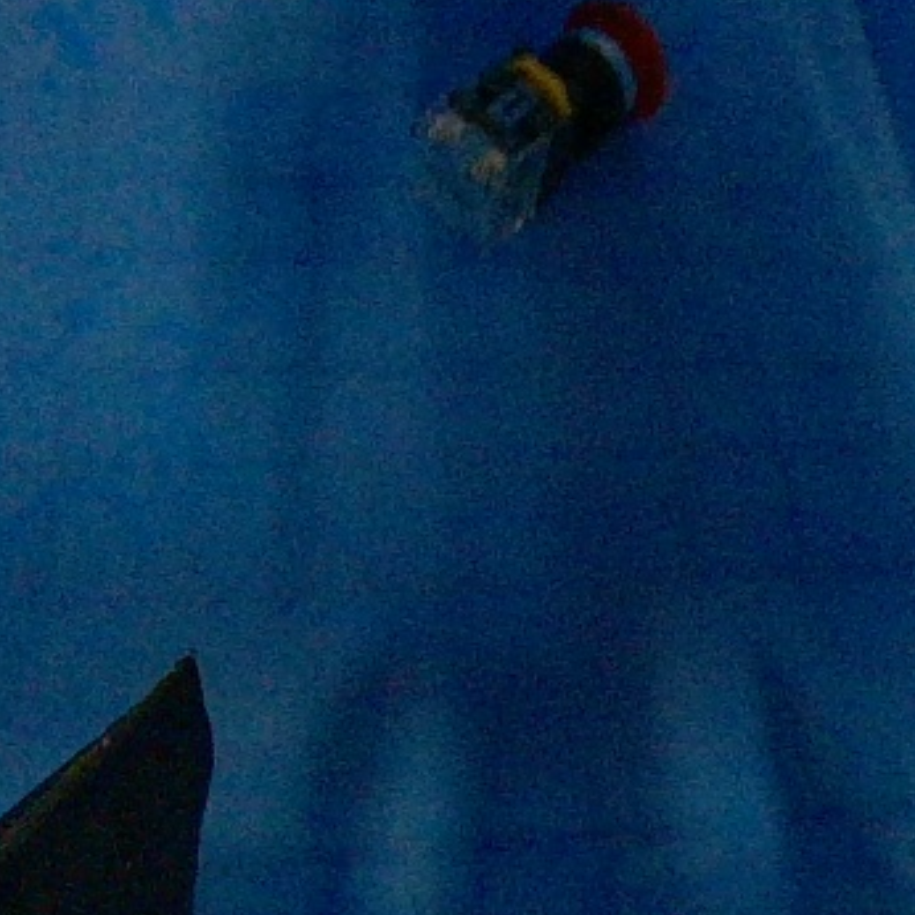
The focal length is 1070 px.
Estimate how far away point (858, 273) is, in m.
0.316
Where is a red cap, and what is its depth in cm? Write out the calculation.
Location: (617, 19)
Edge pixels: (588, 1), (666, 101)
Span in the image = √((666 − 588)² + (101 − 1)²) = 127 px
Physical span ≈ 3.6 cm
Distance = focal length × physical span / span in the image = 1070 × 3.6 / 127 = 30.3 cm
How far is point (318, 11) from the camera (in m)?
0.331
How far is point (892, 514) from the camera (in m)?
0.285
